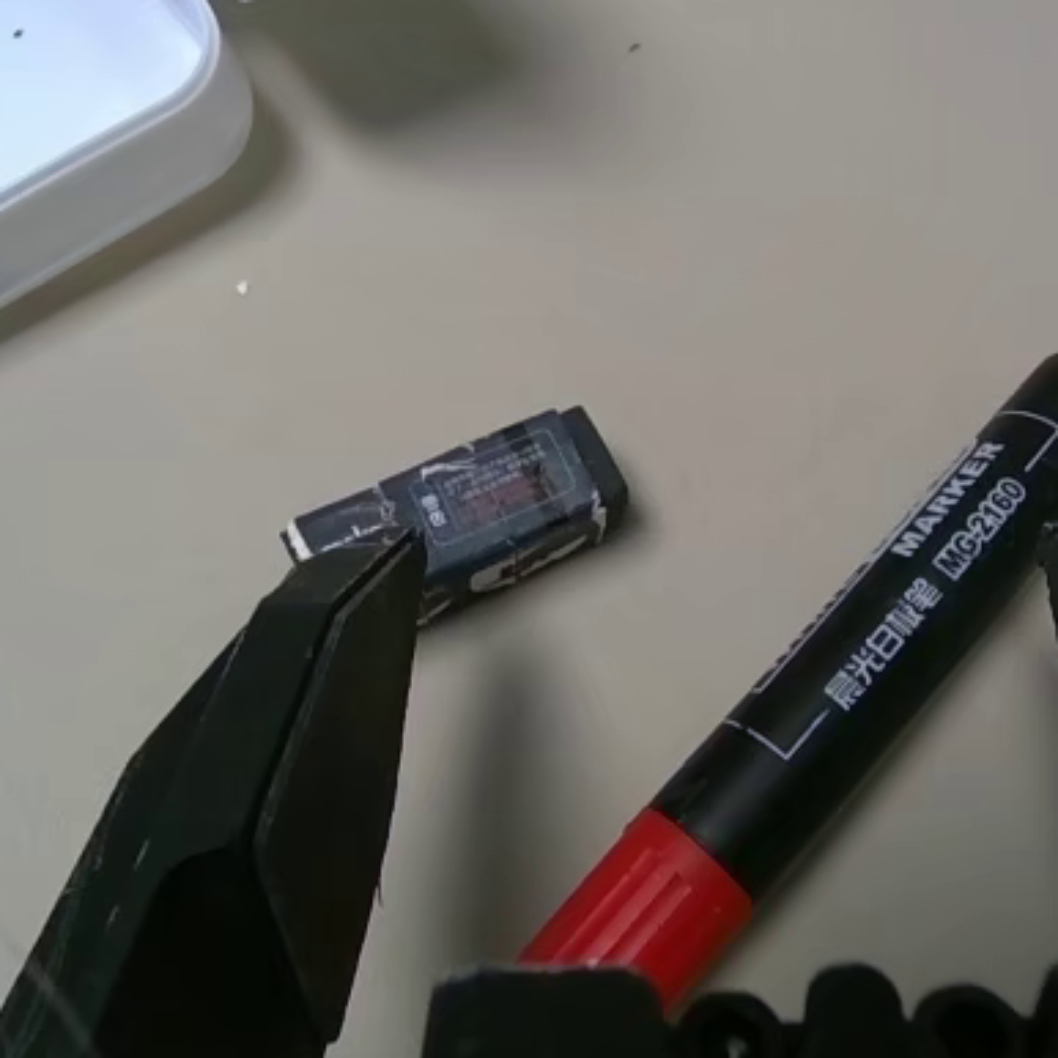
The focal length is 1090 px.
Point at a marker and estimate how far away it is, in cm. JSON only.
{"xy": [752, 798], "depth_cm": 12.4}
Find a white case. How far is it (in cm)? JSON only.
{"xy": [9, 94], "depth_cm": 16.8}
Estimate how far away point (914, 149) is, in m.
0.174
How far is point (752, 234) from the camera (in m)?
0.167
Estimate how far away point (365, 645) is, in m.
0.102
